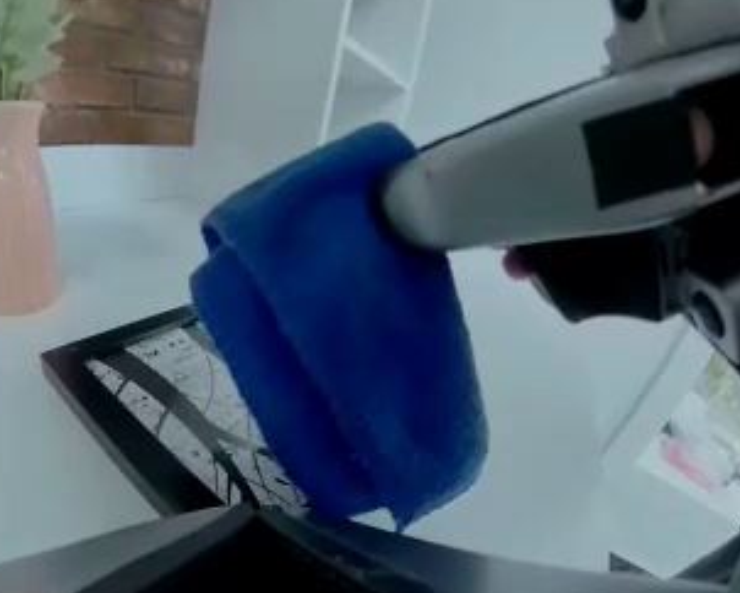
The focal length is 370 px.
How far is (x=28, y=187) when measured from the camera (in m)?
0.147

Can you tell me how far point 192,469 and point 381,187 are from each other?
0.115 m

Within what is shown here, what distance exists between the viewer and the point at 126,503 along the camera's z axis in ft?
0.325

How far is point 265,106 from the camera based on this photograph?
0.459m

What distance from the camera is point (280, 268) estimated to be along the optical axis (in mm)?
87

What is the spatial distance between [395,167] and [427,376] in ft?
0.189

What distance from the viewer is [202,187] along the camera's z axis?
1.758 feet

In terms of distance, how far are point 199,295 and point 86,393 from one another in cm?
9.6

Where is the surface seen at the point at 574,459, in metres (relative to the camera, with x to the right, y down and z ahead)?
(0.135, 0.098, 0.225)

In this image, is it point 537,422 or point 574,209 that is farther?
point 537,422

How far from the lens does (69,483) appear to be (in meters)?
0.094

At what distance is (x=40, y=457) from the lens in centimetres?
9.6

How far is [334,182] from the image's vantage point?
9.9 cm

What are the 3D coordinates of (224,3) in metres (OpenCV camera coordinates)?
(-0.175, -0.429, 0.434)

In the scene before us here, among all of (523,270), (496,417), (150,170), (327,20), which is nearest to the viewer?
(523,270)

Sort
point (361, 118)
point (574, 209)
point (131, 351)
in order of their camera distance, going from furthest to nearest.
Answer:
point (361, 118), point (131, 351), point (574, 209)

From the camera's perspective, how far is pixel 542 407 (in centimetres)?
27.0

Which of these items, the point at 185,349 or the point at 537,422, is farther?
the point at 537,422

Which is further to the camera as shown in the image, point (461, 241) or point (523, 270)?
point (523, 270)

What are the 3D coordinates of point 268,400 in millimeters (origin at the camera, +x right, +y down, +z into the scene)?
(-24, 26, 86)

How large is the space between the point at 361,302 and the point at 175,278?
234 mm

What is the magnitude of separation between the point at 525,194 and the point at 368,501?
0.275 feet

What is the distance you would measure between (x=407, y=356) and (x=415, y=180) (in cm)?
4.6
